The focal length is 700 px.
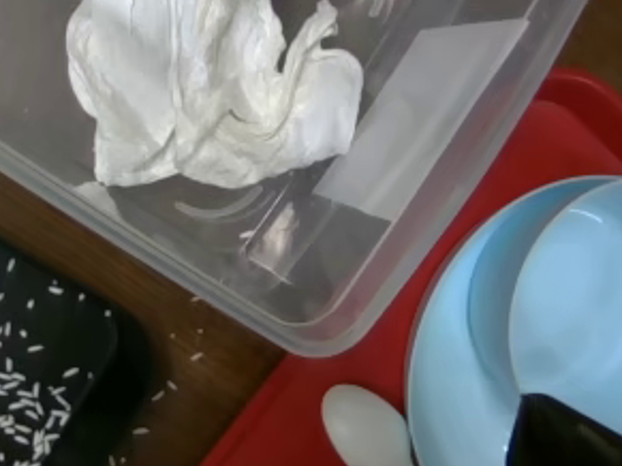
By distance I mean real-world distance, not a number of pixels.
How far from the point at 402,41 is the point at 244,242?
111mm

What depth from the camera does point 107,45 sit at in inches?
10.14

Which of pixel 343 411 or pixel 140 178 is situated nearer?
pixel 140 178

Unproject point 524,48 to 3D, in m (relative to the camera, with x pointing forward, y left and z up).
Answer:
(0.234, -0.067, 0.060)

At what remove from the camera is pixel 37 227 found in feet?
0.899

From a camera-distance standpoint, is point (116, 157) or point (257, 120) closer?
point (116, 157)

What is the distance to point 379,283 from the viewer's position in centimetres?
21.9

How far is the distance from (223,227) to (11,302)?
0.094m

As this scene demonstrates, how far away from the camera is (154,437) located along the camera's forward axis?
1.003 feet

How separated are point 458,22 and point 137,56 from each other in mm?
128

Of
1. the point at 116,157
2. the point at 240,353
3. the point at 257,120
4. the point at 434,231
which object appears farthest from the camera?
the point at 240,353

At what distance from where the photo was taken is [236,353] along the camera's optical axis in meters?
0.315

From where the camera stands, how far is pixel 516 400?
0.364 metres

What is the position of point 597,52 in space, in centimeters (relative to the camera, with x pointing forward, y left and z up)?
(36.2, -13.6, 8.9)

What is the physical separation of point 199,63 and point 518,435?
0.635 feet

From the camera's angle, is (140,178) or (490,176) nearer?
(140,178)

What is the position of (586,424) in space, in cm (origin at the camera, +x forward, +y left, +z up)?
(9.0, -3.1, -2.2)

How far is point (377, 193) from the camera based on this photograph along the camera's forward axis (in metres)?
0.250

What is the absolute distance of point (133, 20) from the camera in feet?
0.849

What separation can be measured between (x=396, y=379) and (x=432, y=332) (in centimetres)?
2.8

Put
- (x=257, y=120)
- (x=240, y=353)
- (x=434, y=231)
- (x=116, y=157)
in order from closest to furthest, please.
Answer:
(x=434, y=231), (x=116, y=157), (x=257, y=120), (x=240, y=353)

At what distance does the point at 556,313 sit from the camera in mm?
366

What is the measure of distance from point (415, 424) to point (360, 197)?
0.129 metres
